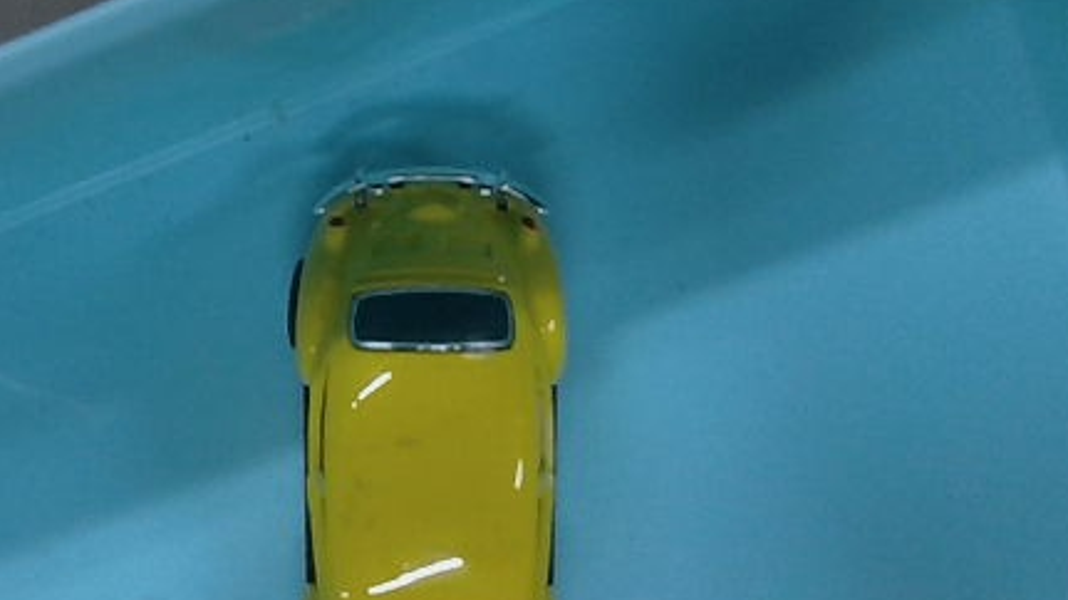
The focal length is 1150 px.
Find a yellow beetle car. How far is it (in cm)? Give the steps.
Position in the image: (427, 323)
Endpoints: (306, 472), (553, 472)
Size in pixels = 553 − 306 = 247 px
True size ≈ 4.0 cm
Depth = focal length × true size / size in pixels = 1150 × 4.0 / 247 = 18.6 cm
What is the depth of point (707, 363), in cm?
21.9
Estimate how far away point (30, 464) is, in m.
0.223
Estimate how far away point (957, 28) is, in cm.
20.9
